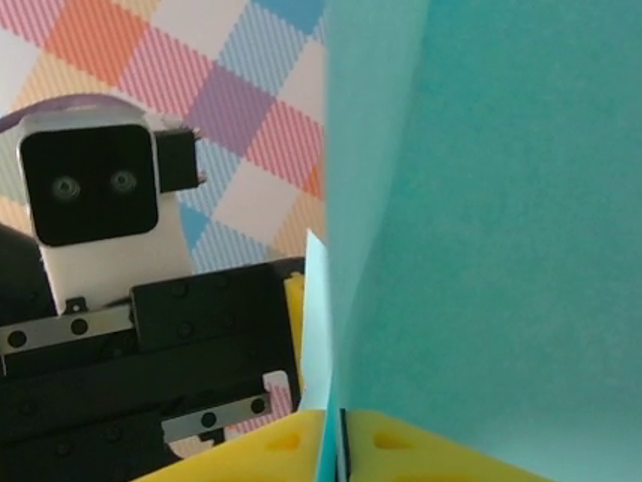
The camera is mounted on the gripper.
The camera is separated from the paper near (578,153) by 0.169m.
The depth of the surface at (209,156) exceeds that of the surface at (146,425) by 0.531m.
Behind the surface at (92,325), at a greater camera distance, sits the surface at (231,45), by 0.505m.
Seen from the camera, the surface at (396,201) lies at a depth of 0.170m.
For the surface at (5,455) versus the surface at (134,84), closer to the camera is the surface at (5,455).
